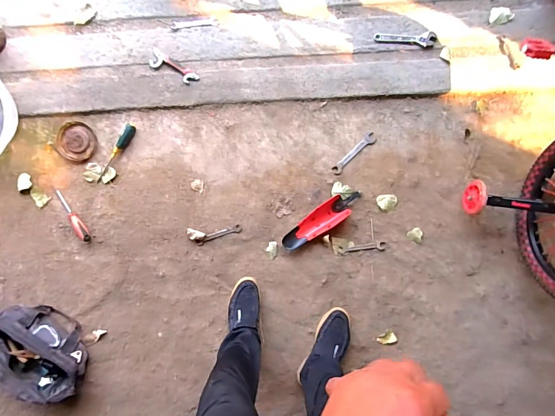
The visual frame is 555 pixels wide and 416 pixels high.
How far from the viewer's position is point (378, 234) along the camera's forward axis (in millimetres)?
1100

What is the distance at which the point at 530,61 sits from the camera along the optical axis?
43.09 inches

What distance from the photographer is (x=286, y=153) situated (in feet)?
3.706

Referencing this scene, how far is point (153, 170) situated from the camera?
1141 millimetres

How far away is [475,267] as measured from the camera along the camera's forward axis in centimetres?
112.0

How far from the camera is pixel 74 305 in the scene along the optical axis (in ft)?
3.790

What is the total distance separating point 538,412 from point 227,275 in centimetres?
107.4

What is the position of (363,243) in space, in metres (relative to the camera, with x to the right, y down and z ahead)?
(0.274, 0.113, 1.111)

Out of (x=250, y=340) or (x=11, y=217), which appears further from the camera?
(x=11, y=217)

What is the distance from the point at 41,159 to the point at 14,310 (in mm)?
491

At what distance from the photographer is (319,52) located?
1.112m

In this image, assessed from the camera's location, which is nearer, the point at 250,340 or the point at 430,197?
the point at 250,340

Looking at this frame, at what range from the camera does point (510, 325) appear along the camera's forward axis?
3.607 feet

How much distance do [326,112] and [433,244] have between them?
1.808 ft

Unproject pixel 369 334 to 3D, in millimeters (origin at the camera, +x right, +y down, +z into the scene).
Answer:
(296, 409, 1116)

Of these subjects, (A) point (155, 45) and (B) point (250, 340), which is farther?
(A) point (155, 45)

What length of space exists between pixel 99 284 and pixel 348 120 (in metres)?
0.980

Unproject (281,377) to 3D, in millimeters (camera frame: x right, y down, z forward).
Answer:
(12, 529, 1080)

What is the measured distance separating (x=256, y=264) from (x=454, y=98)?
2.708ft

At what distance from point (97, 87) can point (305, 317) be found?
993 millimetres

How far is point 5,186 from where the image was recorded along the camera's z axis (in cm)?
112.9
